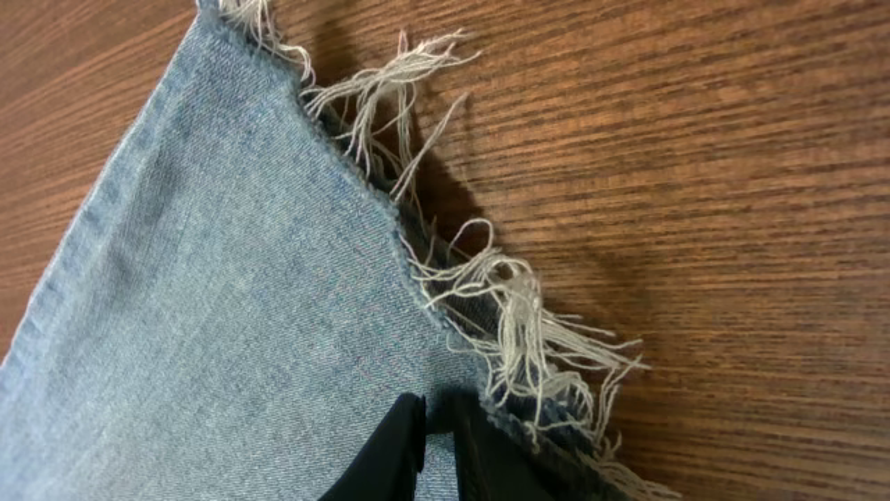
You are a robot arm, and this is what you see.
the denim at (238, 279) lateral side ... left
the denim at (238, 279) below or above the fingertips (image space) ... above
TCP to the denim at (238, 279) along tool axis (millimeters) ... 44
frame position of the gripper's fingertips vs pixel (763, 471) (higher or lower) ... higher
